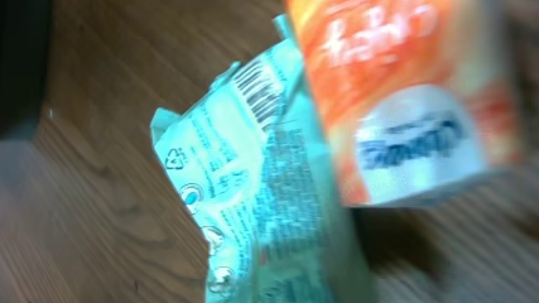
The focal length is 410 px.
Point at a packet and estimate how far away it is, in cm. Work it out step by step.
Pixel: (396, 20)
Opposite edges: (312, 91), (507, 52)
Size in the image = √((507 − 312)² + (91 − 52)²) = 199 px
True size ≈ 5.1 cm
Depth = focal length × true size ÷ size in the image = 410 × 5.1 ÷ 199 = 10.5 cm
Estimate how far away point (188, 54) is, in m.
0.193
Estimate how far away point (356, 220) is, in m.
0.149
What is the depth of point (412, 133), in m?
0.104
